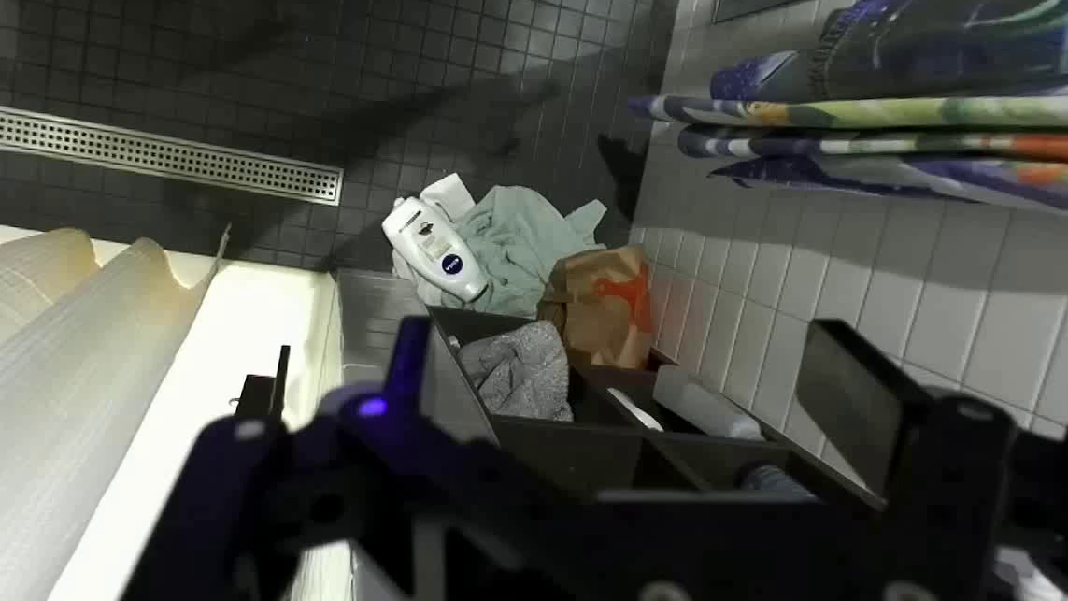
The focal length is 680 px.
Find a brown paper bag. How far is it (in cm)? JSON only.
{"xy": [594, 304], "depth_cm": 120.1}
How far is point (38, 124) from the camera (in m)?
1.18
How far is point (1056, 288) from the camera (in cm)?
62.5
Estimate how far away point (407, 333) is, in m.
0.15
